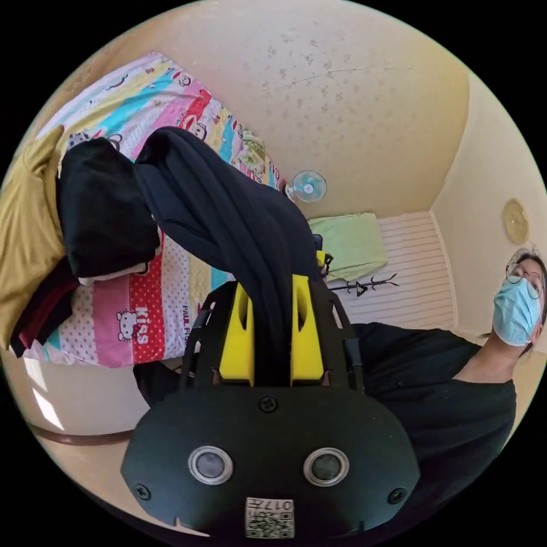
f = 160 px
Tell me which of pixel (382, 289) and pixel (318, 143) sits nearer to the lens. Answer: pixel (318, 143)
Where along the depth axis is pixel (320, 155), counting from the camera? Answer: 1.26 meters
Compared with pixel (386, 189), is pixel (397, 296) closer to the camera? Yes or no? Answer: no
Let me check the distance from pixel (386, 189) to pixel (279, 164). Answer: 1.38 meters
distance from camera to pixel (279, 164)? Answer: 1.37 meters
